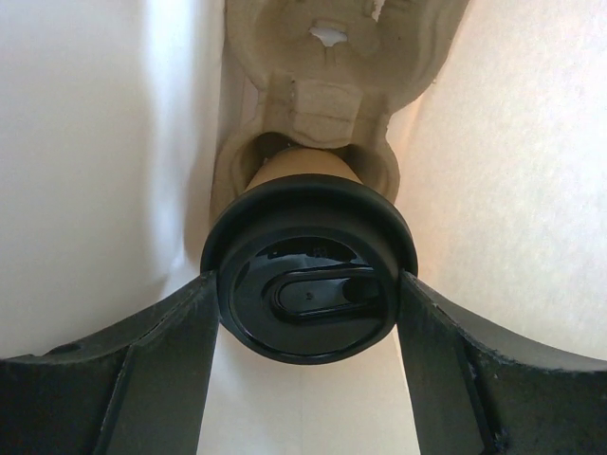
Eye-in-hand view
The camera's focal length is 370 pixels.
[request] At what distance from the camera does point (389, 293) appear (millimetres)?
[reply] 135
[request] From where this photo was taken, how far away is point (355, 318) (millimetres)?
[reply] 141
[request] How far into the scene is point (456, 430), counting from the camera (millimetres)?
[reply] 86
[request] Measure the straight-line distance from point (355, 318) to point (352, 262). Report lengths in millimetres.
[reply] 25
